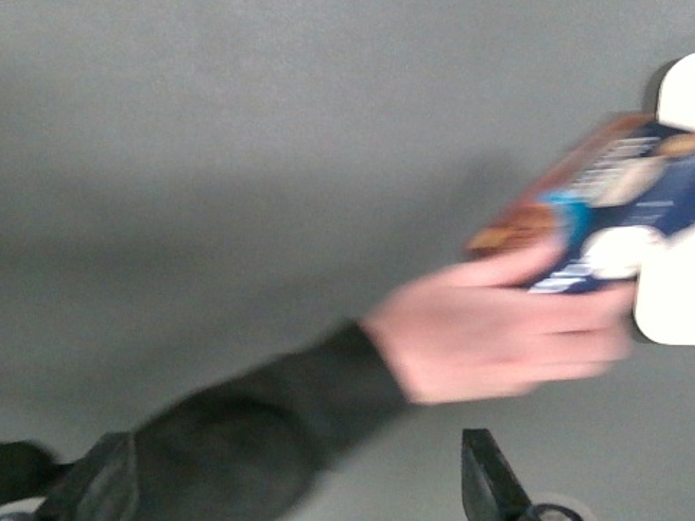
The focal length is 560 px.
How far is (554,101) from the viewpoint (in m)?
0.435

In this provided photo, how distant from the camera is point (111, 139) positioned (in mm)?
422

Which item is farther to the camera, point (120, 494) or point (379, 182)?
point (379, 182)

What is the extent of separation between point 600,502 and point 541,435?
10.2 cm

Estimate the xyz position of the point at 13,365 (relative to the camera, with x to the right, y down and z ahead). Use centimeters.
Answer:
(-28.4, 9.0, 46.9)

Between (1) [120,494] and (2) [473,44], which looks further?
(2) [473,44]

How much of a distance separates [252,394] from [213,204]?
0.637 feet

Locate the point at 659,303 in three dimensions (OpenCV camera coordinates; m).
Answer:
(0.263, 0.036, 0.476)

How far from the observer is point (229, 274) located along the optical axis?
0.470 meters

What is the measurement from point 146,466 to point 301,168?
25.2 cm

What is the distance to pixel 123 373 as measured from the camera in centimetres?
48.4

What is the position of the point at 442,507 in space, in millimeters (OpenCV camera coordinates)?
(93, 241, 552)

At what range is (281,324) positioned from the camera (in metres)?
0.490

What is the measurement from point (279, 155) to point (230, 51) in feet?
0.279

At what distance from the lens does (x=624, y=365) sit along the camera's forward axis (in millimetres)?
508

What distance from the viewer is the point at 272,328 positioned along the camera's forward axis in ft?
1.607

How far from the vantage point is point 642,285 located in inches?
18.40

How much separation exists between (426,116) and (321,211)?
113mm

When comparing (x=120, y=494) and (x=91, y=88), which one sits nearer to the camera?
(x=120, y=494)

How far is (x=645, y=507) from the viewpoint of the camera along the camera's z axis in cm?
56.2

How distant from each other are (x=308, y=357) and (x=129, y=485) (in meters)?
0.173
